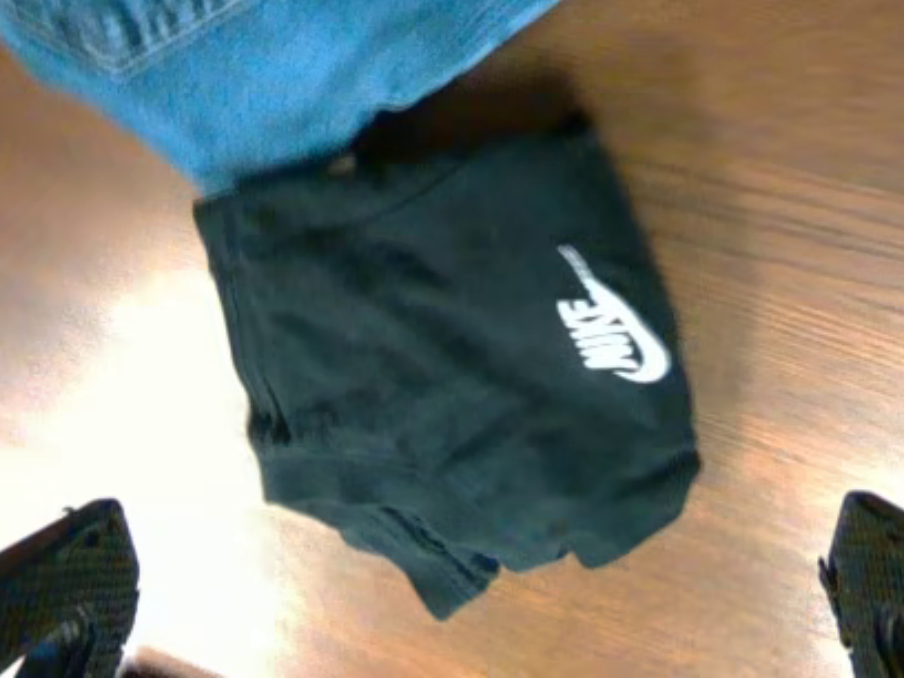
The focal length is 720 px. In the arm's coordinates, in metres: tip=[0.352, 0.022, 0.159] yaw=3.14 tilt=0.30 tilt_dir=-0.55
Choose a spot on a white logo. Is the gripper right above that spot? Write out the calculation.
White logo: pixel (617, 344)
Where the gripper would land: (598, 270)
Gap right in the picture ≈ 0.007 m
Gap up in the picture ≈ -0.024 m
Picture right, in the arm's axes = (cos(yaw), sin(yaw)) = (cos(3.14), sin(3.14)) = (-1.000, 0.002)
Picture up, in the arm's axes = (-sin(yaw), cos(yaw)) = (-0.002, -1.000)
Move = gap right × picture right + gap up × picture up = 0.007 × (-1.000, 0.002) + (-0.024) × (-0.002, -1.000) = (-0.007, 0.024) m
Goal = tip + move = (0.352, 0.022) + (-0.007, 0.024) = (0.345, 0.046) m
Distance to move = √((-0.007)² + 0.024²) = 0.025 m
Lined up (within 0.02 m)? 0.025 ≥ 0.02, so no
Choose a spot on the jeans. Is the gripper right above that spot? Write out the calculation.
Jeans: pixel (253, 12)
Where the gripper would land: (598, 270)
Gap right in the picture ≈ -0.100 m
Gap up in the picture ≈ 0.072 m
Picture right, in the arm's axes = (cos(yaw), sin(yaw)) = (cos(3.14), sin(3.14)) = (-1.000, 0.002)
Picture up, in the arm's axes = (-sin(yaw), cos(yaw)) = (-0.002, -1.000)
Move = gap right × picture right + gap up × picture up = -0.100 × (-1.000, 0.002) + 0.072 × (-0.002, -1.000) = (0.100, -0.072) m
Goal = tip + move = (0.352, 0.022) + (0.100, -0.072) = (0.452, -0.050) m
Distance to move = √(0.100² + (-0.072)²) = 0.123 m
Lined up (within 0.02 m)? 0.123 ≥ 0.02, so no
